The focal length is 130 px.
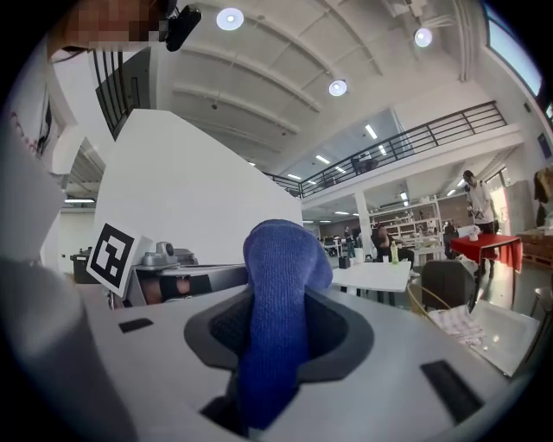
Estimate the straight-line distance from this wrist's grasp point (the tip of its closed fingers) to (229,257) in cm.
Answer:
207.4

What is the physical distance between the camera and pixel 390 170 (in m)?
2.806

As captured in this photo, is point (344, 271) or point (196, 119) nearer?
point (344, 271)

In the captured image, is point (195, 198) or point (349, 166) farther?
point (349, 166)

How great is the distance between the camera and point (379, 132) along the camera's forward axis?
448.7cm

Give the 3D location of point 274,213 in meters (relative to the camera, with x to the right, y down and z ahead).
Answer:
(-0.107, -0.156, 2.705)

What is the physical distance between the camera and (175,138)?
5.509 ft

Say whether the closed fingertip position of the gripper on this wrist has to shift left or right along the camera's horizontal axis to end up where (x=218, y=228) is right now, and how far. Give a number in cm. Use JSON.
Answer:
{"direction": "left", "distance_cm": 95.3}

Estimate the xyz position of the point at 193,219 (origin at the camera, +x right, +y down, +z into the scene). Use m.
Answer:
(-1.261, -0.021, 1.702)

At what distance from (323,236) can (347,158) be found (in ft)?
19.077

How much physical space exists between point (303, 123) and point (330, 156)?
2.505 metres

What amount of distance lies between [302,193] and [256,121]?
12.816ft

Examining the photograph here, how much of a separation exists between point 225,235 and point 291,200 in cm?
178.5

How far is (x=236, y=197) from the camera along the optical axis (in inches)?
87.90

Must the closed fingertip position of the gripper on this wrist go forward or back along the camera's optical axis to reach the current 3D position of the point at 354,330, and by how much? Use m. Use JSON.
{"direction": "back", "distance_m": 0.061}

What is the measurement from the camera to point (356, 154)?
148.53 inches

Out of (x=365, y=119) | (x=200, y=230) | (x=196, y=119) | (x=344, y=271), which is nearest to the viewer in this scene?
(x=344, y=271)

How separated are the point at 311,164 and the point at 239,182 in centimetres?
640.6

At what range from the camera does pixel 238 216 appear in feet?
7.203

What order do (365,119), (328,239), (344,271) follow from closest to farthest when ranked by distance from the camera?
(344,271)
(365,119)
(328,239)

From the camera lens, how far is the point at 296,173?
829.6 centimetres

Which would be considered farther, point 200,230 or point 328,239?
point 328,239

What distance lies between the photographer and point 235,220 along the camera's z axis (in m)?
2.144

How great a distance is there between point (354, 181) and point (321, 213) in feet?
10.765

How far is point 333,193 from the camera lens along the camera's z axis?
4.338 meters

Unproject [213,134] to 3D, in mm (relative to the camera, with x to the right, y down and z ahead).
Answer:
(-3063, -4067, 5052)

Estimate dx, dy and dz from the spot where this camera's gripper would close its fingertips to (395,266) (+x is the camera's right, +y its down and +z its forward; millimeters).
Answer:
(1050, 355, 804)
